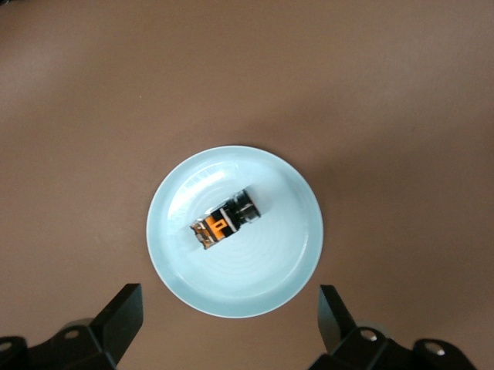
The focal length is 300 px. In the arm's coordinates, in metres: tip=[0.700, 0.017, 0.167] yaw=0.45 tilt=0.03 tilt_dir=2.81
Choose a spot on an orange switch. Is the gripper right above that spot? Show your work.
Orange switch: at (226, 220)
Going straight down, the gripper lands at: (244, 235)
Gap right in the picture ≈ -0.016 m
Gap up in the picture ≈ 0.023 m
Picture right, in the arm's axes = (cos(yaw), sin(yaw)) = (cos(0.45), sin(0.45)) = (0.900, 0.435)
Picture up, in the arm's axes = (-sin(yaw), cos(yaw)) = (-0.435, 0.900)
Move = gap right * picture right + gap up * picture up = -0.016 * (0.900, 0.435) + 0.023 * (-0.435, 0.900) = (-0.024, 0.014) m
Target = tip + move = (0.700, 0.017) + (-0.024, 0.014) = (0.676, 0.031) m
Distance to move = sqrt((-0.024)^2 + 0.014^2) = 0.028 m
Lined up (within 0.02 m)? 0.028 >= 0.02, so no
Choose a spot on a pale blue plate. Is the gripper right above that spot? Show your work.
Pale blue plate: at (285, 263)
Going straight down, the gripper lands at: (244, 235)
Gap right in the picture ≈ 0.046 m
Gap up in the picture ≈ -0.032 m
Picture right, in the arm's axes = (cos(yaw), sin(yaw)) = (cos(0.45), sin(0.45)) = (0.900, 0.435)
Picture up, in the arm's axes = (-sin(yaw), cos(yaw)) = (-0.435, 0.900)
Move = gap right * picture right + gap up * picture up = 0.046 * (0.900, 0.435) + (-0.032) * (-0.435, 0.900) = (0.055, -0.009) m
Target = tip + move = (0.700, 0.017) + (0.055, -0.009) = (0.755, 0.008) m
Distance to move = sqrt(0.055^2 + (-0.009)^2) = 0.056 m
Lined up (within 0.02 m)? 0.056 >= 0.02, so no
